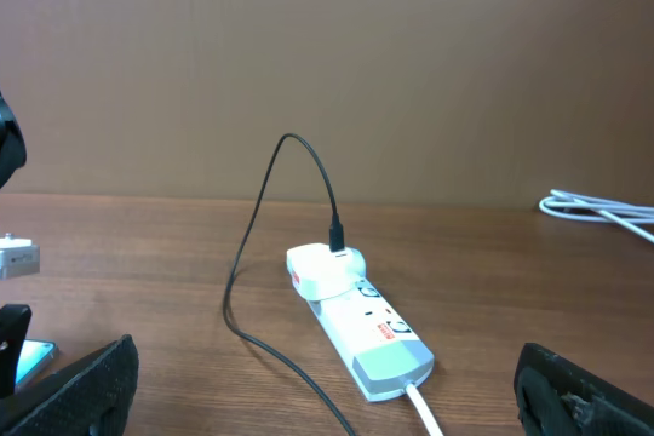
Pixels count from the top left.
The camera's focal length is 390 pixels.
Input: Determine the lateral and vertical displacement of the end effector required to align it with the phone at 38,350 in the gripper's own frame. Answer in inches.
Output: left by 9.6 / down by 6.6
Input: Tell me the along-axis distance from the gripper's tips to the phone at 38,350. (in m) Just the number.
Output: 0.178
